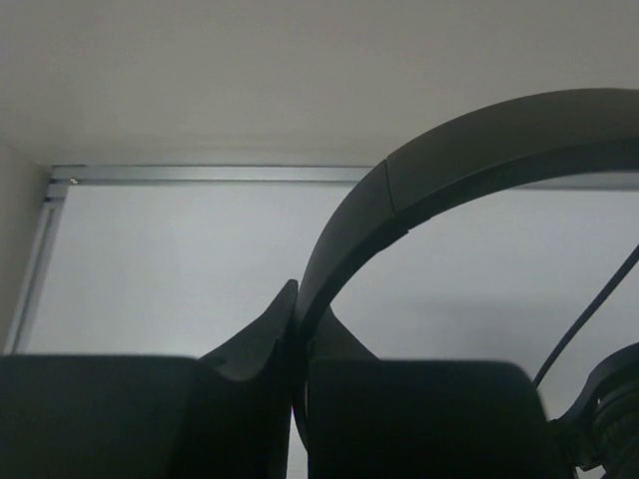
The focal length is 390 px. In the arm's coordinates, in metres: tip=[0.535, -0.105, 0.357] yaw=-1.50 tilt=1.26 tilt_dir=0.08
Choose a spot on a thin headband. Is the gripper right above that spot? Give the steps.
Thin headband: at (449, 150)
Where the gripper would land: (316, 363)
Offset right in the image ≈ 0.031 m
Offset up in the image ≈ 0.003 m
Image right, in the arm's axes = (cos(yaw), sin(yaw)) = (cos(-1.50), sin(-1.50)) = (0.071, -0.997)
Image up, in the arm's axes = (-sin(yaw), cos(yaw)) = (0.997, 0.071)
Move = offset right × image right + offset up × image up = 0.031 × (0.071, -0.997) + 0.003 × (0.997, 0.071) = (0.005, -0.031) m
Target = tip + move = (0.535, -0.105) + (0.005, -0.031) = (0.540, -0.136) m
Length of the move = √(0.005² + (-0.031)²) = 0.031 m
Lined up (within 0.02 m)? 0.031 ≥ 0.02, so no
